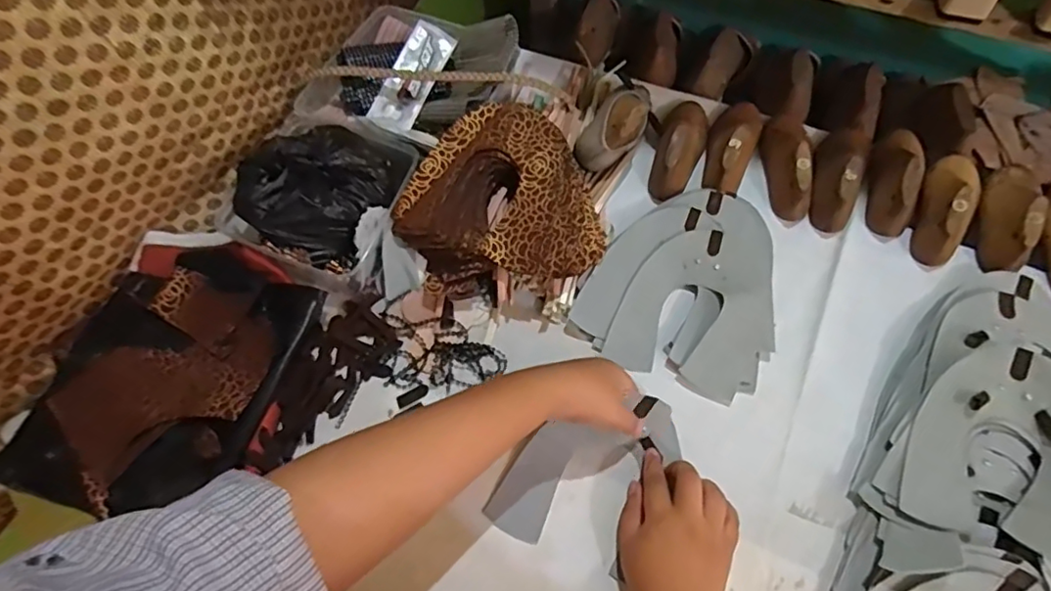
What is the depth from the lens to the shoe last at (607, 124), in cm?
62.8
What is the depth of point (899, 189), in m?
0.577
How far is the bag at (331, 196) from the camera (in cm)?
56.8
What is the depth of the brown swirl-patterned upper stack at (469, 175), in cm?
57.6
